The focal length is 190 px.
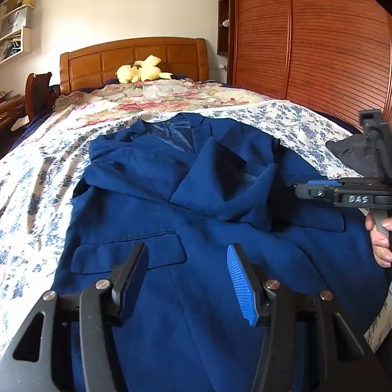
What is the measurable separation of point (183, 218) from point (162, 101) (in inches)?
35.77

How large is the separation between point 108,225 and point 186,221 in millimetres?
103

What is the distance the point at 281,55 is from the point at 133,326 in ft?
4.632

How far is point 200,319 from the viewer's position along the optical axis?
136 millimetres

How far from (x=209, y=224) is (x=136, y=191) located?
12.2 cm

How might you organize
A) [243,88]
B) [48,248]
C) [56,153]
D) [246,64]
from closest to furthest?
[48,248] < [56,153] < [246,64] < [243,88]

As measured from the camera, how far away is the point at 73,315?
0.191ft

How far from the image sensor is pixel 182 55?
1.488 m

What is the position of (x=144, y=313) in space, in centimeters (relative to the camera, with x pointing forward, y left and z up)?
(13.9, 4.4, -10.3)

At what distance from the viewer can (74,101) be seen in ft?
3.498

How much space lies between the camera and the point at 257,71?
3.853 ft

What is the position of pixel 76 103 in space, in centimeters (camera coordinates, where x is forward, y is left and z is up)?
(104.5, 85.1, 67.2)

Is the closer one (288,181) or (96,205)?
(96,205)

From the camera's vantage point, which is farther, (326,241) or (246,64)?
(246,64)

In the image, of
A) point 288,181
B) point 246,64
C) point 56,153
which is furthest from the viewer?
point 246,64

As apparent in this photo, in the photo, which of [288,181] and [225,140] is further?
[225,140]

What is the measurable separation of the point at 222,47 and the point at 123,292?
222.2 centimetres

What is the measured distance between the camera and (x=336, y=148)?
0.422 meters

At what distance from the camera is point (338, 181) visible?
0.232 metres

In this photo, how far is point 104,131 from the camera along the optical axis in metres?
0.518

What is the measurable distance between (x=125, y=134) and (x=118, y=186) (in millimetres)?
260

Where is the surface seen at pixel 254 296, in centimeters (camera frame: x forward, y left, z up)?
(7.1, -2.5, -4.3)

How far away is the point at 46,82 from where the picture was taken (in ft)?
2.903
